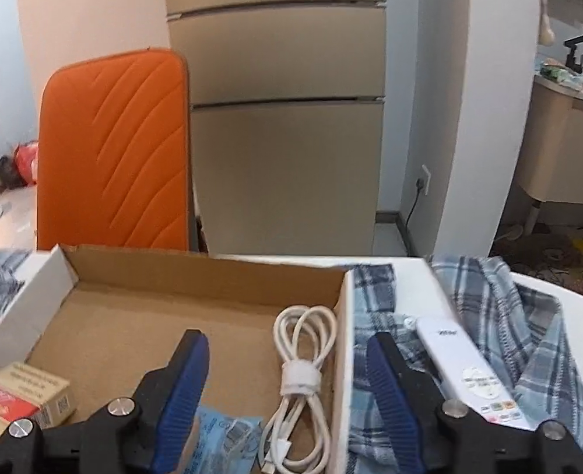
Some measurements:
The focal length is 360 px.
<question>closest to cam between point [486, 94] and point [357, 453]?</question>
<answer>Point [357, 453].</answer>
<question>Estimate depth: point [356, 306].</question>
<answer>Around 10.6 inches.</answer>
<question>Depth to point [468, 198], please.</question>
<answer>Around 42.3 inches.</answer>
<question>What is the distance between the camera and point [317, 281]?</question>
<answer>Around 9.5 inches.</answer>
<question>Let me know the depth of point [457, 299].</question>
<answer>Around 10.3 inches.</answer>
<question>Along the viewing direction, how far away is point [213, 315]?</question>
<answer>Around 10.0 inches.</answer>
